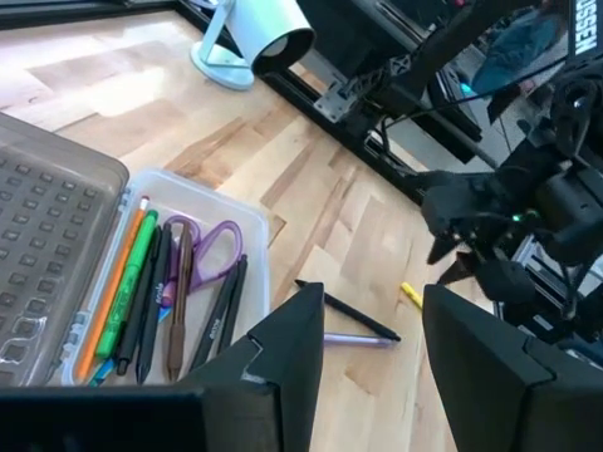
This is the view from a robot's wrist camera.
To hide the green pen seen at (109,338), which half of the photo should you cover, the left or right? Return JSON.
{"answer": "left"}
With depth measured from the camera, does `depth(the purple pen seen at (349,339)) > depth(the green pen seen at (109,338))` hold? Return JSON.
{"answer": "yes"}
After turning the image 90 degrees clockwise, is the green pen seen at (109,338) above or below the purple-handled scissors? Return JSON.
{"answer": "above"}
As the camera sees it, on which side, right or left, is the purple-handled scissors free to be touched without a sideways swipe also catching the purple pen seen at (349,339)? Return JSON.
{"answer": "left"}
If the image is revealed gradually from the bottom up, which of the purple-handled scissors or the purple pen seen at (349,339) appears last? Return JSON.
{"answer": "the purple-handled scissors"}
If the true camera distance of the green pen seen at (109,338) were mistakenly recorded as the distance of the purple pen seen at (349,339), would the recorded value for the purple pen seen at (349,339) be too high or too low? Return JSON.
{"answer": "too low"}
